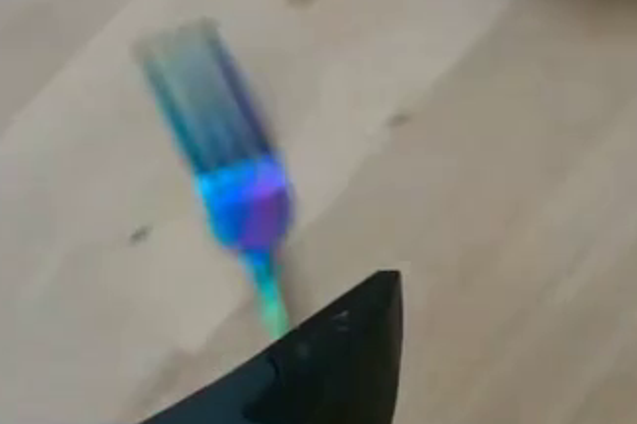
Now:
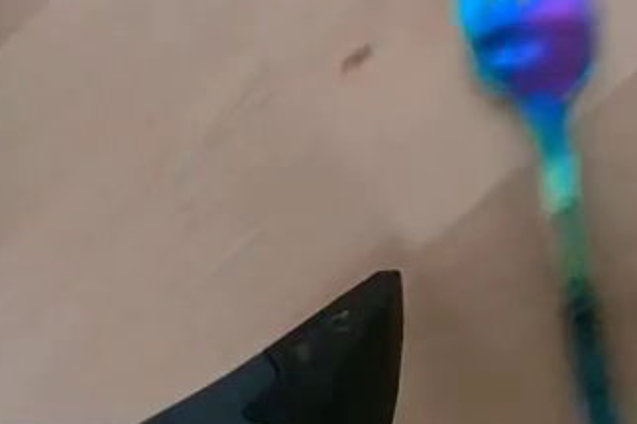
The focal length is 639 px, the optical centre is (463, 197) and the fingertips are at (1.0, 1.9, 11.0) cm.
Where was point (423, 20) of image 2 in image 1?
[178, 206]
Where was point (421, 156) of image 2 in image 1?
[187, 294]
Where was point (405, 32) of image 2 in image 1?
[170, 217]
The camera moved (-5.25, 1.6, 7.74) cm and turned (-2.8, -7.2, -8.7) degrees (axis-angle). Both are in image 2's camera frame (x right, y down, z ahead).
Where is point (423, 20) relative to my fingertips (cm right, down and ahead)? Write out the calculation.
Match in image 1: (178, 206)
Lens distortion: small
Corrected for the turn = (178, 206) rotated by (2.8, 7.2, 8.7) degrees = (273, 140)
Disparity in x = 273 - 423 = -150 px
Pixels from centre = 273 - 463 = -190 px
Depth = (focal length · move right - pixels from centre · move ahead) / disparity = (639 · (-5.25) - (-190) · 7.74) / (-150) = (-3354.75 - (-1470.6)) / (-150) = -1884.15 / (-150) = 12.6 cm
Right of the camera = (x - centre x) · depth / focal length = (423 - 463) · 12.6 / 639 = -0.8 cm
Down from the camera = (y - centre y) · depth / focal length = (20 - 197) · 12.6 / 639 = -3.5 cm
Offset = (right, down, depth) - fingertips = (-0.8, -3.5, 12.6) - (1.0, 1.9, 11.0) = (-1.8, -5.4, 1.6) cm
If I closed now, would that point be between the fingertips? no
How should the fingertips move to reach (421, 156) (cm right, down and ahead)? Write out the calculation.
Match in image 1: (187, 294)
Lens distortion: small
Corrected for the turn = (187, 294) rotated by (2.8, 7.2, 8.7) degrees = (270, 224)
Disparity in x = 270 - 421 = -151 px
Pixels from centre = 270 - 463 = -193 px
Depth = (focal length · move right - pixels from centre · move ahead) / disparity = (639 · (-5.25) - (-193) · 7.74) / (-151) = (-3354.75 - (-1493.82)) / (-151) = -1860.93 / (-151) = 12.3 cm
Right of the camera = (x - centre x) · depth / focal length = (421 - 463) · 12.3 / 639 = -0.8 cm
Down from the camera = (y - centre y) · depth / focal length = (156 - 197) · 12.3 / 639 = -0.8 cm
Offset = (right, down, depth) - fingertips = (-0.8, -0.8, 12.3) - (1.0, 1.9, 11.0) = (-1.8, -2.7, 1.3) cm
If I closed now, would that point be between the fingertips? no
